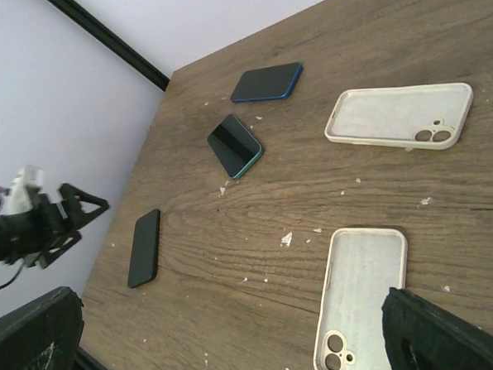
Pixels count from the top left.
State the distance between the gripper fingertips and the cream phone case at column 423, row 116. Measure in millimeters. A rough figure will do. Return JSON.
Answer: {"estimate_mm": 357}
